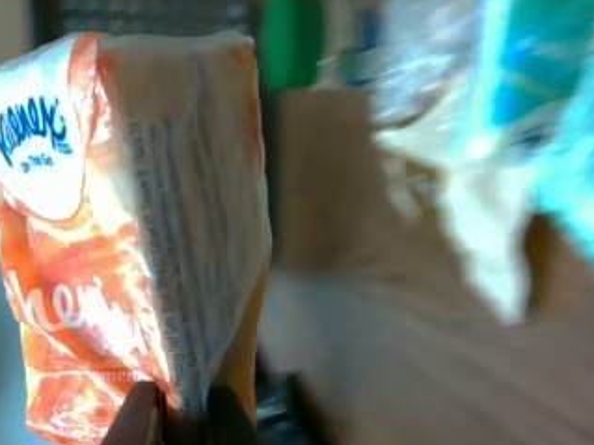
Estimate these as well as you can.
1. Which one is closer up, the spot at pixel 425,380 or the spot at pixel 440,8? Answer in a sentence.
Of the spot at pixel 425,380 and the spot at pixel 440,8, nearest the camera position is the spot at pixel 440,8.
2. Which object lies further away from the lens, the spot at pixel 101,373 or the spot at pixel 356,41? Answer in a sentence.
Out of the spot at pixel 101,373 and the spot at pixel 356,41, the one further from the camera is the spot at pixel 356,41.
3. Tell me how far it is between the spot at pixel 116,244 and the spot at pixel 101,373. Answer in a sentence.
The 3D distance between the spot at pixel 116,244 and the spot at pixel 101,373 comes to 1.1 inches.
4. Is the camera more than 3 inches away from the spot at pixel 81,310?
Yes
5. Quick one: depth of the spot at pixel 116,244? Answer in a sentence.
The distance from the camera to the spot at pixel 116,244 comes out to 3.4 inches.
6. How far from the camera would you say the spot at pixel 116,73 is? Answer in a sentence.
The estimated depth of the spot at pixel 116,73 from the camera is 3.1 inches.
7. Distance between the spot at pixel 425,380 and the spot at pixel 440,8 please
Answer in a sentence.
Measured in 3D, the distance from the spot at pixel 425,380 to the spot at pixel 440,8 is 8.6 inches.
